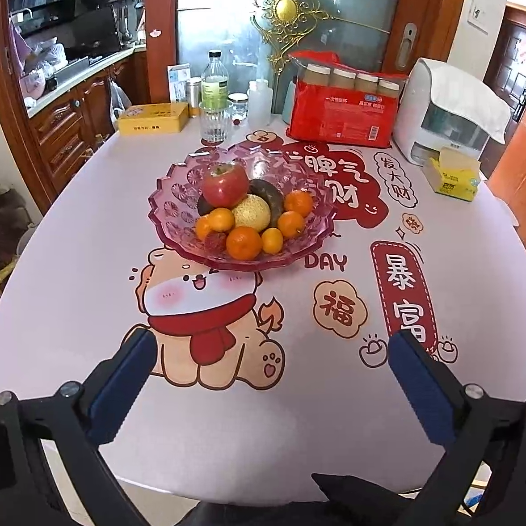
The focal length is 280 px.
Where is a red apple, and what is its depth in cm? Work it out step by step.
Pixel: (225, 184)
Edges: (201, 185), (249, 185)
Apparent span = 249 - 201 = 48 px
True span: about 6.4 cm
Depth = focal length * true span / apparent span = 280 * 6.4 / 48 = 37.3 cm
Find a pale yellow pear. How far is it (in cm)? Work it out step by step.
Pixel: (252, 214)
Edges: (233, 209), (271, 216)
Apparent span = sqrt((271 - 233)^2 + (216 - 209)^2) = 39 px
True span: about 5.3 cm
Depth = focal length * true span / apparent span = 280 * 5.3 / 39 = 38.1 cm
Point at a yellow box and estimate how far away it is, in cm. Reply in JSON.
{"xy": [153, 118], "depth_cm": 59.9}
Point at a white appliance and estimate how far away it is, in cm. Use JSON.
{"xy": [445, 116], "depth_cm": 52.2}
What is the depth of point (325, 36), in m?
0.572
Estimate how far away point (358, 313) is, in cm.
36.7
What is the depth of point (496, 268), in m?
0.452
